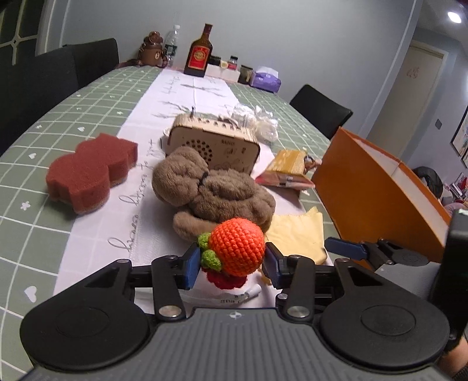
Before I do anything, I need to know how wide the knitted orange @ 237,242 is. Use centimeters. Something like 3.2 cm.
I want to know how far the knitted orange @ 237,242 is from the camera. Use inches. Estimated at 5.1 in.
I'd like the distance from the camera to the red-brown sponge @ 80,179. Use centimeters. Roughly 17.8 cm from the viewpoint.
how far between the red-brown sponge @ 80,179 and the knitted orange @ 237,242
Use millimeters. About 169 mm, straight-line.
